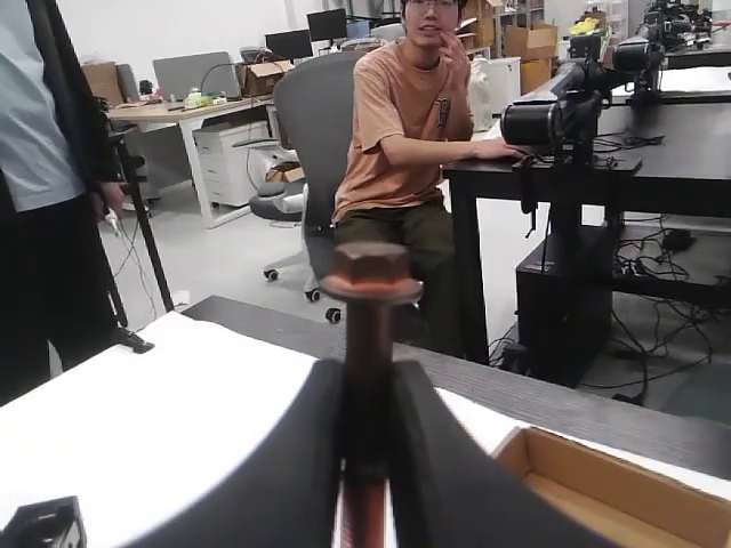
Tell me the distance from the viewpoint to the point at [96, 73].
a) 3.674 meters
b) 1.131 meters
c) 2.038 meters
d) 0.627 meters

a) 3.674 meters

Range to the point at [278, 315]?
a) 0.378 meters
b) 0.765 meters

b) 0.765 meters

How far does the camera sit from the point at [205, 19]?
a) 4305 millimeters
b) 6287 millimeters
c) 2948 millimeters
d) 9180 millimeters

a) 4305 millimeters

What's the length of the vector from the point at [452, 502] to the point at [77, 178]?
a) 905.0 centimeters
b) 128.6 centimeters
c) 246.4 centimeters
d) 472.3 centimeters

b) 128.6 centimeters

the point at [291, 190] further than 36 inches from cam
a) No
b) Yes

b) Yes

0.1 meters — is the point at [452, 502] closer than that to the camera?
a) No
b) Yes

b) Yes

